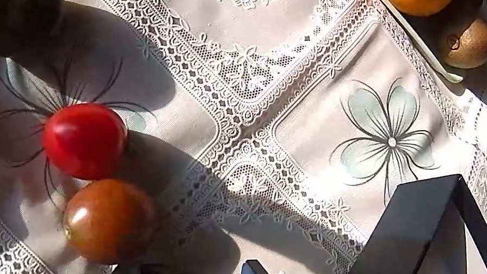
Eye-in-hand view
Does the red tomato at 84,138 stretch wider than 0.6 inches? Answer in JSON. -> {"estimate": true}
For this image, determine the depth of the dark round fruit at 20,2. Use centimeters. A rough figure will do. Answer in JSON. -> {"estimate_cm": 15}
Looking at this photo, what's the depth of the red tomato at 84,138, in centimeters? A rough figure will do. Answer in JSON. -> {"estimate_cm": 16}
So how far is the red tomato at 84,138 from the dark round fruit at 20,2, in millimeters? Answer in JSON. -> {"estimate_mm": 63}
